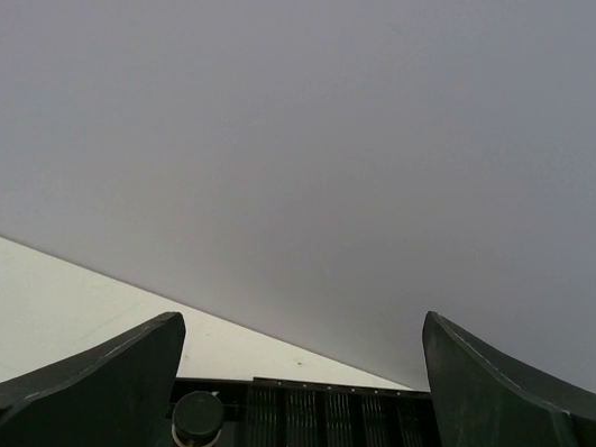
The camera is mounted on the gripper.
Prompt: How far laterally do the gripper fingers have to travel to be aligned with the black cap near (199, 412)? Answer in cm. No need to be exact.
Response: left 9 cm

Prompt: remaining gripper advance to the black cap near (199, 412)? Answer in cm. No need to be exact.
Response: approximately 6 cm

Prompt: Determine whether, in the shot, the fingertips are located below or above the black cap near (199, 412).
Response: above

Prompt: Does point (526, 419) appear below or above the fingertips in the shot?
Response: below

